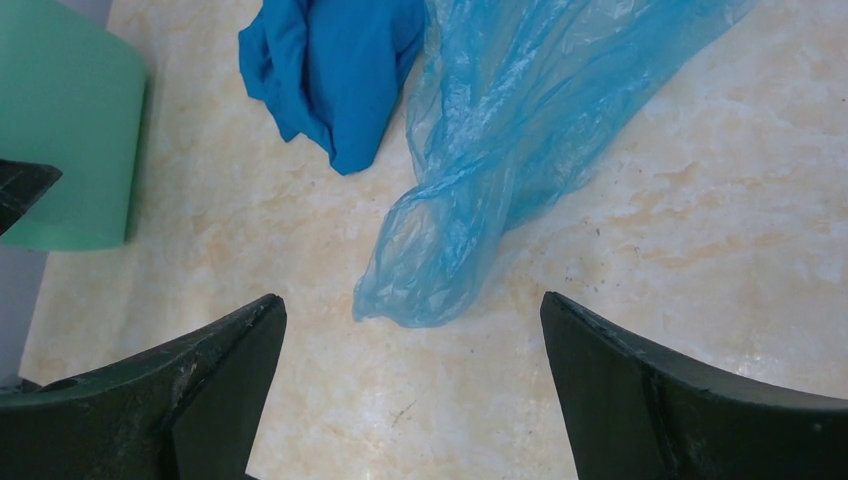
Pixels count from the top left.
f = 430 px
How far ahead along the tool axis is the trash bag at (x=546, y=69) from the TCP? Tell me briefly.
14.7 centimetres.
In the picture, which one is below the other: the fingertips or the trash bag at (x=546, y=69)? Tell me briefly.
The fingertips appear below the trash bag at (x=546, y=69) in the picture.
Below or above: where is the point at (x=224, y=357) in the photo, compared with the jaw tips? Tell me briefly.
In the photo, the point at (x=224, y=357) is below the jaw tips.
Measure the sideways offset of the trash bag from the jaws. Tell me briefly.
Close to 7.2 centimetres right.
